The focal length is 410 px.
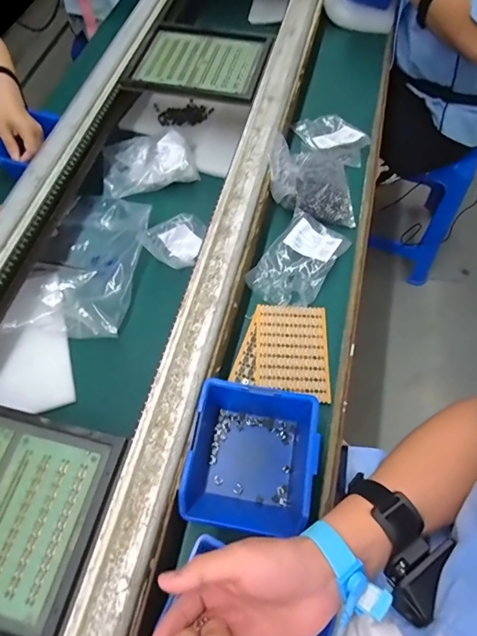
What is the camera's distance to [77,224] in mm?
666

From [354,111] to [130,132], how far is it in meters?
0.45

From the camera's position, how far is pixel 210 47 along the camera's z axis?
2.285ft

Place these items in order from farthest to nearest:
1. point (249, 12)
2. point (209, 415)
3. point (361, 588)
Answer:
point (249, 12), point (209, 415), point (361, 588)

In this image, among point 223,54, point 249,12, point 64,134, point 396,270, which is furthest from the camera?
point 396,270

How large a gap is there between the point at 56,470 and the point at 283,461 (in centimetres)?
23.1

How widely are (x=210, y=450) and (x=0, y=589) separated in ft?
0.71

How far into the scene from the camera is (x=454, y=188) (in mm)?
1042

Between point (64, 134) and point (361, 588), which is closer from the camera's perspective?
point (361, 588)

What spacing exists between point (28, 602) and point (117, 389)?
9.66 inches

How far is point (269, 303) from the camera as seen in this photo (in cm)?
52.8

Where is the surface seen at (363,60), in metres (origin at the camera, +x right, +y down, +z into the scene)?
(0.249, -0.511, 0.809)

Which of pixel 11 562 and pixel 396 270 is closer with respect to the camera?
pixel 11 562

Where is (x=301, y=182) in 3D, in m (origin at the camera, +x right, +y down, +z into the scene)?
(0.087, -0.188, 0.564)

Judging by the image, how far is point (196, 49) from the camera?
699mm

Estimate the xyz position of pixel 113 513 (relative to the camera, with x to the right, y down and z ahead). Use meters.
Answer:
(-0.114, 0.178, 0.371)

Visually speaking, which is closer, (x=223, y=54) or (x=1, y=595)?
(x=1, y=595)

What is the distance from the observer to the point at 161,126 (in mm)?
759

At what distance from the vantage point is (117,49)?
712 mm

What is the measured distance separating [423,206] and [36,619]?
152.2 cm

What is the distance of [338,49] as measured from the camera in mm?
811

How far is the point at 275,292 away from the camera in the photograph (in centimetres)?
53.1

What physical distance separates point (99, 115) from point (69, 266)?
23.9 cm
